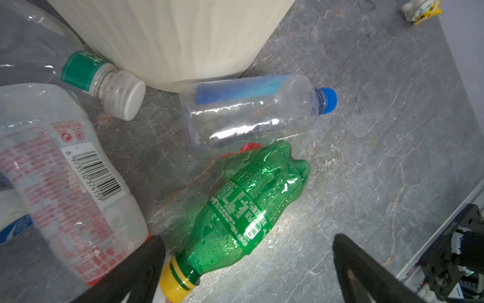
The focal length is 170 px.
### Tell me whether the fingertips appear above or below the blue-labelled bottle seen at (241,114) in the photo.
below

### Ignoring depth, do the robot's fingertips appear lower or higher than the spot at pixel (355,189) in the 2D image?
lower

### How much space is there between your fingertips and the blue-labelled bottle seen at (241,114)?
9.8 centimeters

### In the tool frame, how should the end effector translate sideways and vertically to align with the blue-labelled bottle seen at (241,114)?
0.2 centimeters to the left / 4.6 centimeters up

